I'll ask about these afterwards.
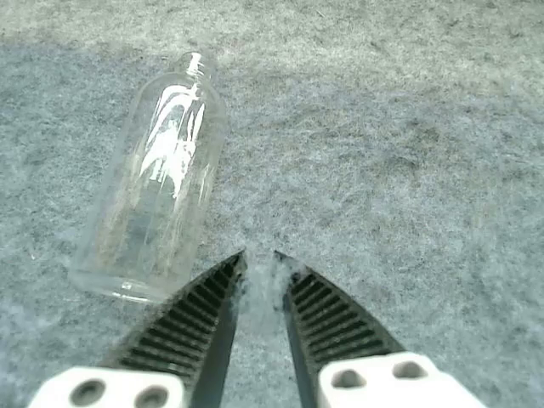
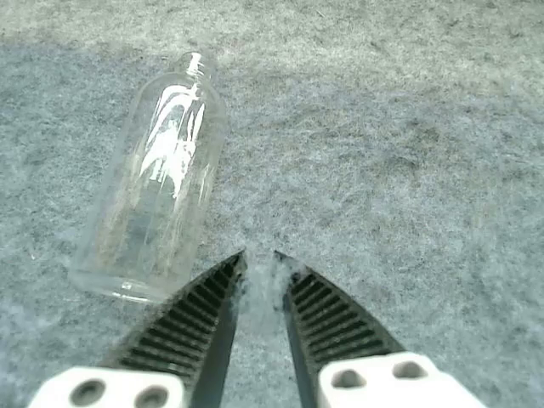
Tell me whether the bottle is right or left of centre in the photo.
left
